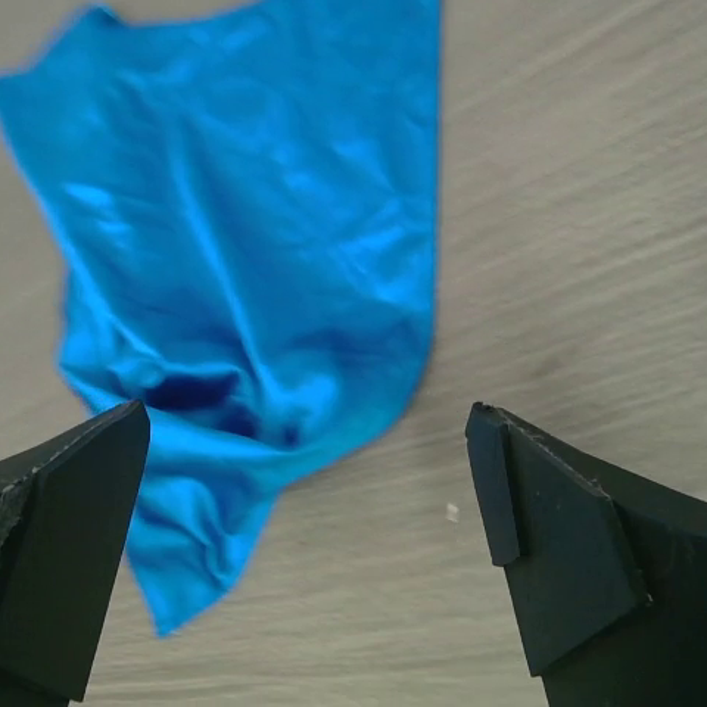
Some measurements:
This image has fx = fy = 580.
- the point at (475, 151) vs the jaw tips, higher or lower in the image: Higher.
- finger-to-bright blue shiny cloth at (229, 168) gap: 24.8cm.
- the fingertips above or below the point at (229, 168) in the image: Below.
